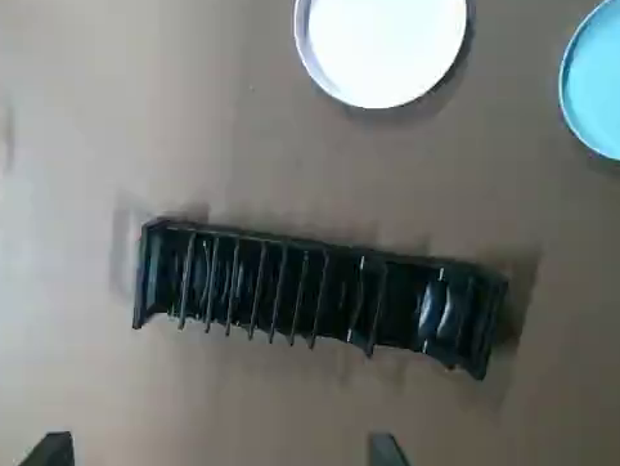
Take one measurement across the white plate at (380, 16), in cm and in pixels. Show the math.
Physical size ≈ 18.5 cm
Edges: (295, 30), (465, 30)
Apparent size = 465 - 295 = 170 px
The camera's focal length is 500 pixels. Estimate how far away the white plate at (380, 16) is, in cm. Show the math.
Distance = focal length · physical size / apparent size = 500 · 18.5 / 170 = 54.4 cm
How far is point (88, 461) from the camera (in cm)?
68.3
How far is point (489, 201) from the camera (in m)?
0.583
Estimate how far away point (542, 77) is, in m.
0.553
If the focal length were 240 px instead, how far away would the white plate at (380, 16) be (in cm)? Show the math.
Distance = focal length · physical size / apparent size = 240 · 18.5 / 170 = 26.1 cm
